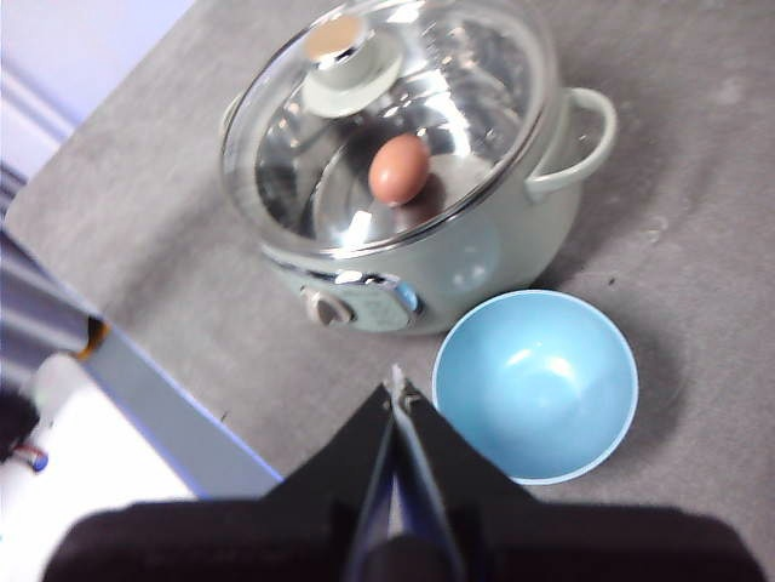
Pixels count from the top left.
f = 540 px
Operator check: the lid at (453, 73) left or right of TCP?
My answer: right.
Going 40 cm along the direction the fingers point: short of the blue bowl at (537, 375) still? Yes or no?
No.
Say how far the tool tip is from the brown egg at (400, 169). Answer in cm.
Roughly 29.2 cm.
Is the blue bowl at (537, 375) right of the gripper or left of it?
Right, I think.
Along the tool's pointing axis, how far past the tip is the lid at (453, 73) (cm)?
Close to 32.1 cm.
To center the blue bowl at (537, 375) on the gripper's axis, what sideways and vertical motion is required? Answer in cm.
Move the gripper 9.6 cm right and 11.8 cm down.
